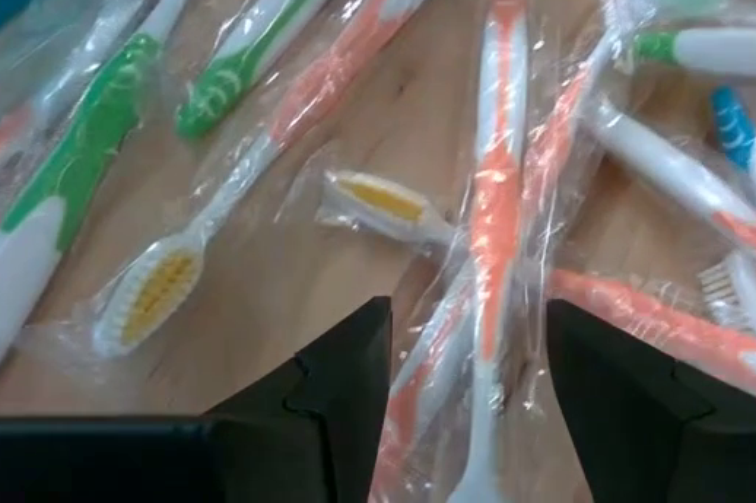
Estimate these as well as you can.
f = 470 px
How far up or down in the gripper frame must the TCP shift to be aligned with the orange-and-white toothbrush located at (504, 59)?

Up 2.3 inches.

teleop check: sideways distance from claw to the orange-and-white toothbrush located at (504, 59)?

Right 0.5 inches.

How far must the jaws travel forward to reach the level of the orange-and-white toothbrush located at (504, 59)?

About 2.1 inches.

